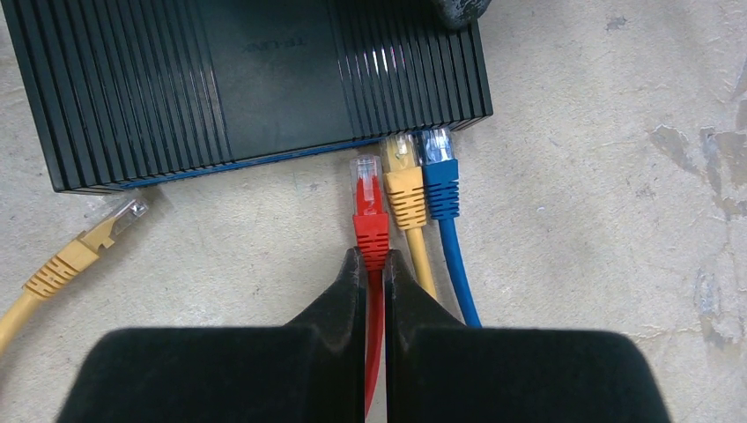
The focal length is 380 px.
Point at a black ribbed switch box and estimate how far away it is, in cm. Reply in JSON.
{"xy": [185, 88], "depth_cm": 11.6}
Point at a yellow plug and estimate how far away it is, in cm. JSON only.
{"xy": [76, 256], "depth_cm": 12.4}
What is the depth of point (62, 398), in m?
0.14
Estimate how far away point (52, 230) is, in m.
0.13
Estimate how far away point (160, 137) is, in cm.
11.6
